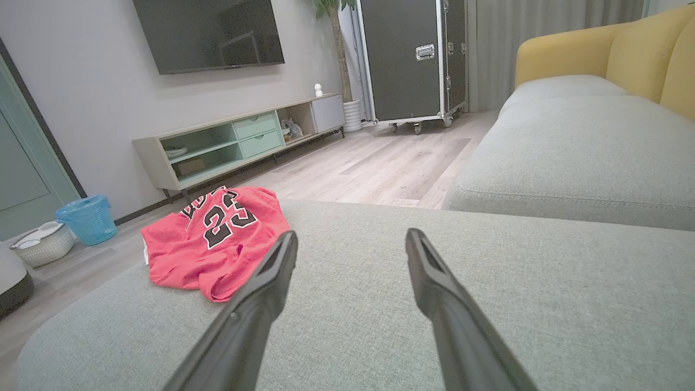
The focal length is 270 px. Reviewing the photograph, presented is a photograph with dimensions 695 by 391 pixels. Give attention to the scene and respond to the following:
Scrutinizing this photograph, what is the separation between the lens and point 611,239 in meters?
0.283

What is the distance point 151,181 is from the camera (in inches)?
75.01

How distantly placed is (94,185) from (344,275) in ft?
7.002

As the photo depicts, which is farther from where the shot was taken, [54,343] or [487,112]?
[487,112]

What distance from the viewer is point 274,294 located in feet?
0.272

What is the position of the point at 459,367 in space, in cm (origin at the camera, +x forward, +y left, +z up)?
(6.1, -2.6, -3.5)

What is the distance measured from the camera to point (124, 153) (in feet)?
5.796

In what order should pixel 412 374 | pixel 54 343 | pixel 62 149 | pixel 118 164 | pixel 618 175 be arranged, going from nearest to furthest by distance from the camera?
1. pixel 412 374
2. pixel 54 343
3. pixel 618 175
4. pixel 62 149
5. pixel 118 164

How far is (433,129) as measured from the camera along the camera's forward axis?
2692 mm

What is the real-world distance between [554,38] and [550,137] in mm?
2077

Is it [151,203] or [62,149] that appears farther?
[151,203]

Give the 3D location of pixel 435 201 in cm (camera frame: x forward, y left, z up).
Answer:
(127.1, -41.7, 7.6)

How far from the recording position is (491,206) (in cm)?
52.9

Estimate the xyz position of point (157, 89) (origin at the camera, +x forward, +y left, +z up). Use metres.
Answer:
(1.867, 1.364, 0.914)

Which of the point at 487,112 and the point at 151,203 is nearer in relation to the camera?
the point at 151,203

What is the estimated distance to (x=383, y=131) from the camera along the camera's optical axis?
10.013ft

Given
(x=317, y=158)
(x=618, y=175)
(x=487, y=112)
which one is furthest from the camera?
(x=487, y=112)

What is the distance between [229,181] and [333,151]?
3.226 feet

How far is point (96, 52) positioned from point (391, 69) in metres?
2.181

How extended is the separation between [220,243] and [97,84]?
2.026m

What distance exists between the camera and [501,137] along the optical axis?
0.773 metres

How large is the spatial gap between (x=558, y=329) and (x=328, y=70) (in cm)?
363.6

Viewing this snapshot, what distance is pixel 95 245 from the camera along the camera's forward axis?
1.554 meters
